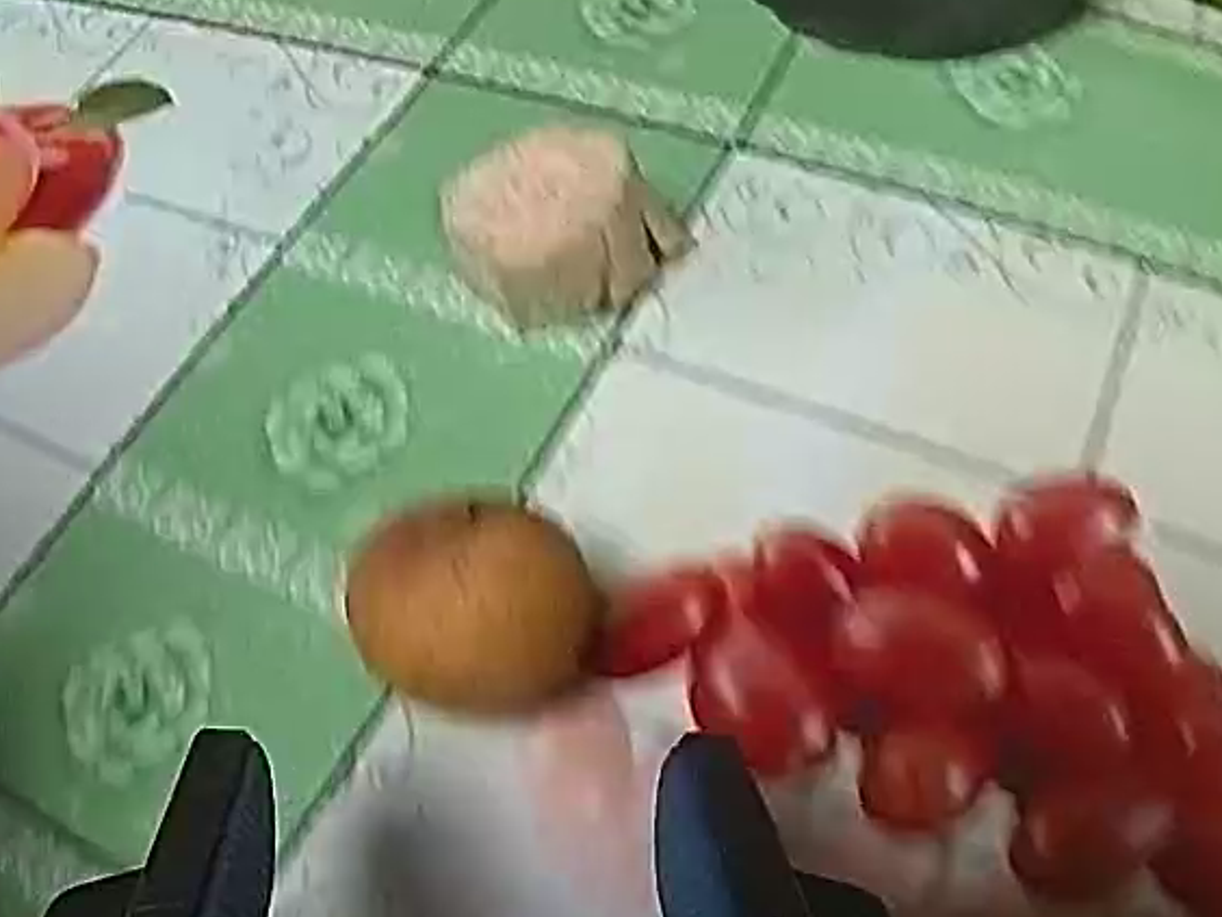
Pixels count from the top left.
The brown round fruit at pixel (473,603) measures 0.028 meters across.
